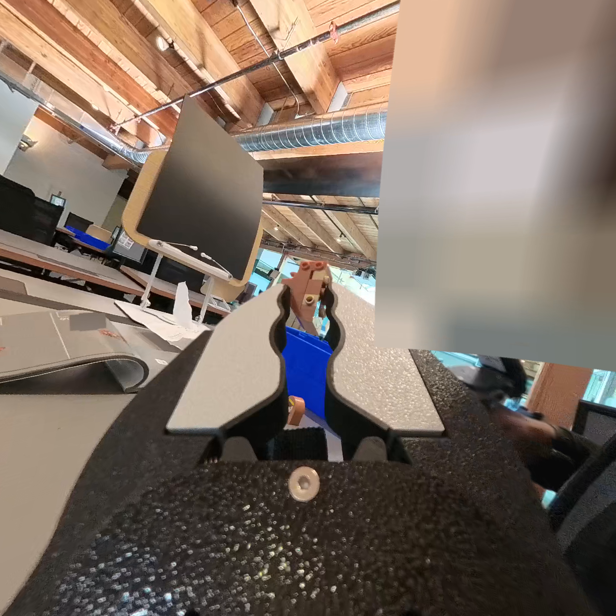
From the camera's point of view, which is nearer: the spot at pixel (129, 500) or the spot at pixel (28, 68)?
(a) the spot at pixel (129, 500)
(b) the spot at pixel (28, 68)
Answer: (a)
Depth estimate for the spot at pixel (364, 412), please.
(a) 6.6 cm
(b) 3.0 cm
(c) 4.4 cm
(d) 9.8 cm
Answer: (a)
Of the spot at pixel (21, 88) and the spot at pixel (222, 549), which is a longer way from the camera?
(a) the spot at pixel (222, 549)
(b) the spot at pixel (21, 88)
Answer: (b)
I'd like to know the distance between the spot at pixel (185, 378) and the spot at pixel (90, 64).
(a) 132.4 cm
(b) 60.7 cm
(c) 629.9 cm
(d) 288.8 cm
Answer: (c)
